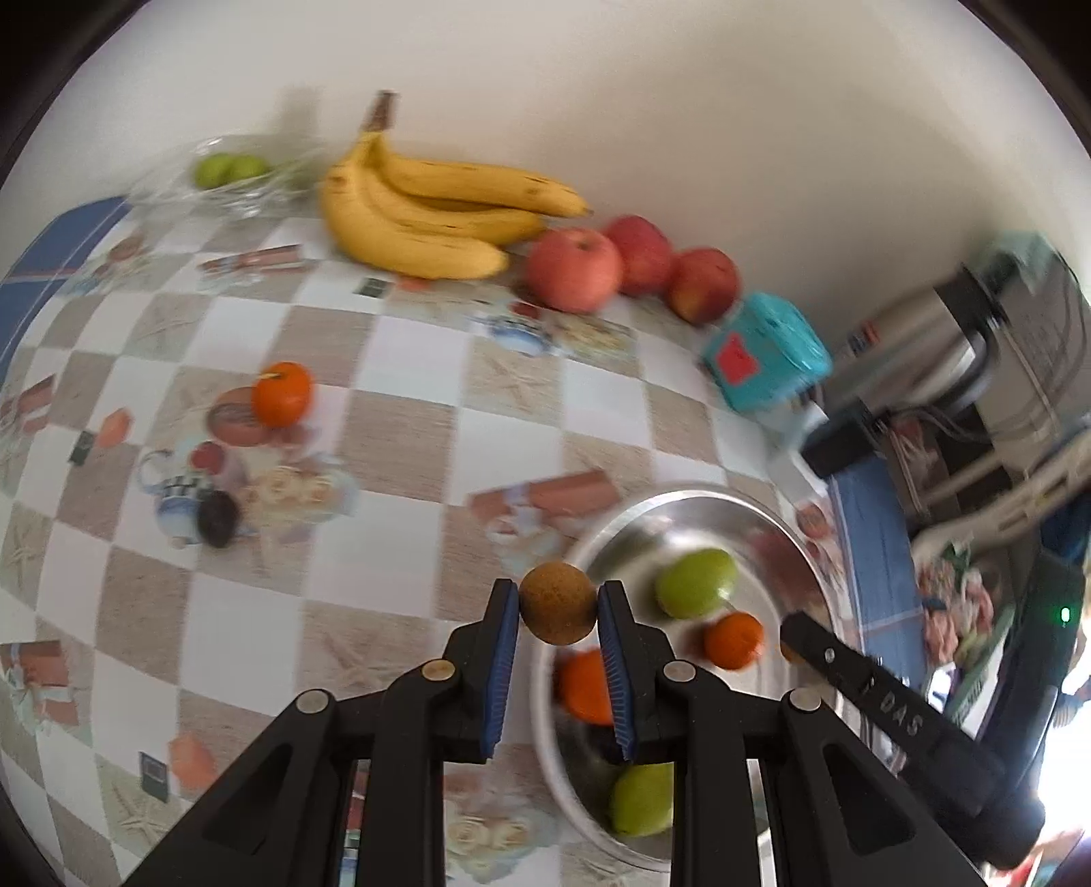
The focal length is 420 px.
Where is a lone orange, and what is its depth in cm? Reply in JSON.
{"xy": [281, 394], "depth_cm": 17.8}
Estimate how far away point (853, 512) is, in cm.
35.7
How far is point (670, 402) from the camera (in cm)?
30.8
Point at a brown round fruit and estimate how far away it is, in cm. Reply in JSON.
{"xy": [558, 602], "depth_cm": 11.9}
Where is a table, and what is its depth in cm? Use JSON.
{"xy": [403, 444], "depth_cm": 21.9}
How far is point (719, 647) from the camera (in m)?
0.213
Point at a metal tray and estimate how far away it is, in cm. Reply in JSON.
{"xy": [771, 526], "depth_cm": 25.4}
